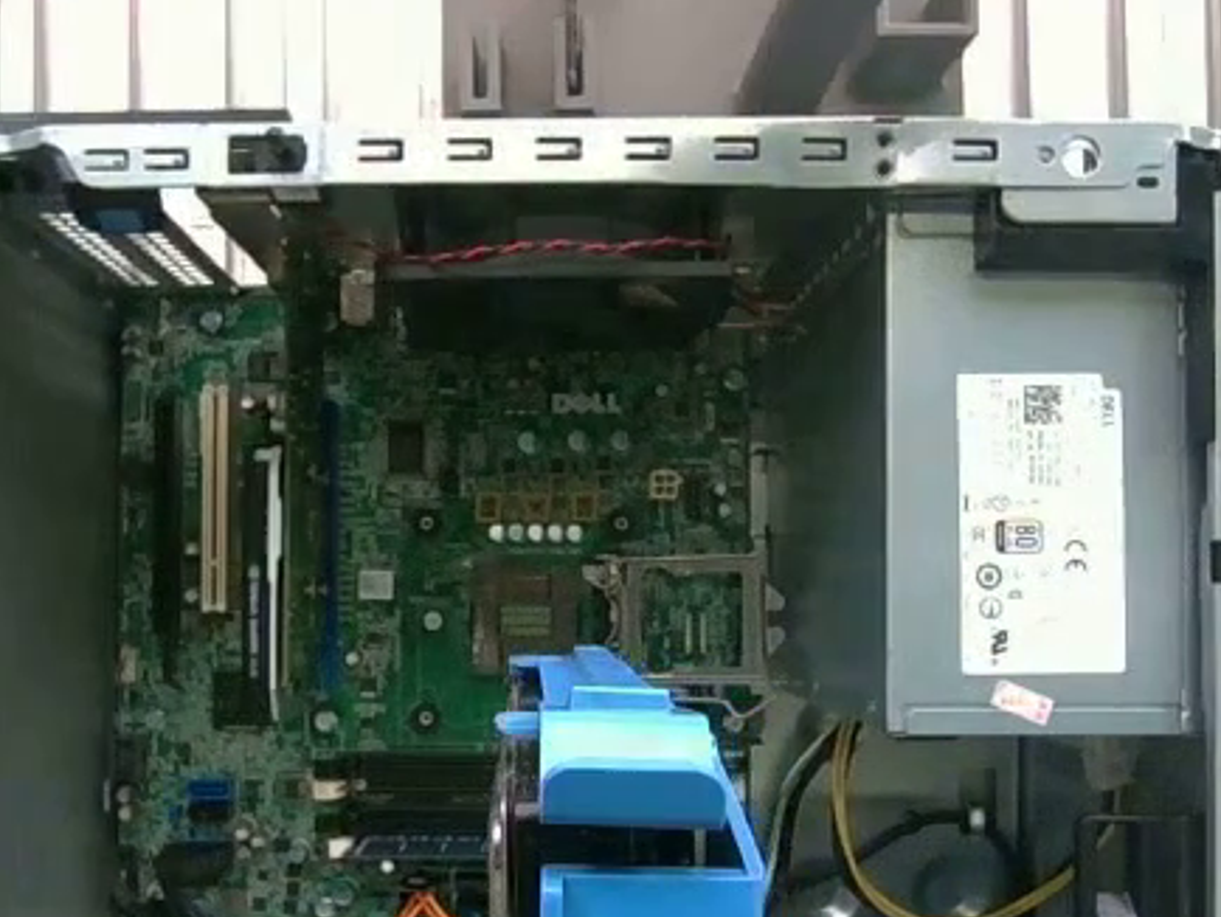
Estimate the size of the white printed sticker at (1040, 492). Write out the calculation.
Actual size ~ 7.7 cm
Edge pixels: (1040, 375), (1040, 673)
Apparent size = 673 - 375 = 298 px
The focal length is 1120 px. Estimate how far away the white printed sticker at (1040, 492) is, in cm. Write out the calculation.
Distance = focal length * actual size / apparent size = 1120 * 7.7 / 298 = 28.9 cm
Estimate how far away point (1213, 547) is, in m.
0.28
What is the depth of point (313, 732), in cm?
43.1
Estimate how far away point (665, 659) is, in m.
0.43
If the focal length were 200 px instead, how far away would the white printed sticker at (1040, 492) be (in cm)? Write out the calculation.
Distance = focal length * actual size / apparent size = 200 * 7.7 / 298 = 5.2 cm
